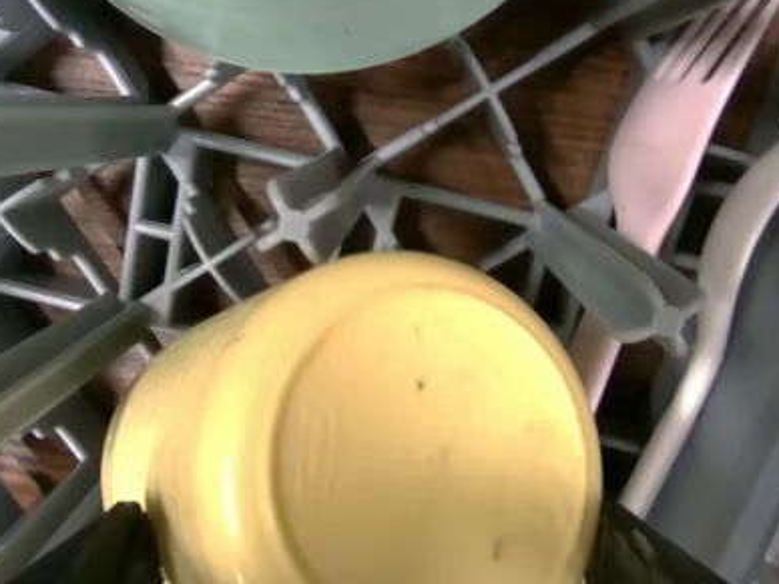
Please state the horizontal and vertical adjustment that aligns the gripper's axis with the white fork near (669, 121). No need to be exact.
right: 66 millimeters / up: 46 millimeters
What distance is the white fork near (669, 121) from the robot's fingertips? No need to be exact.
110 millimeters
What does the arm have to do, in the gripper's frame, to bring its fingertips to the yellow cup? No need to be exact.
left: 2 millimeters / up: 21 millimeters / back: 7 millimeters
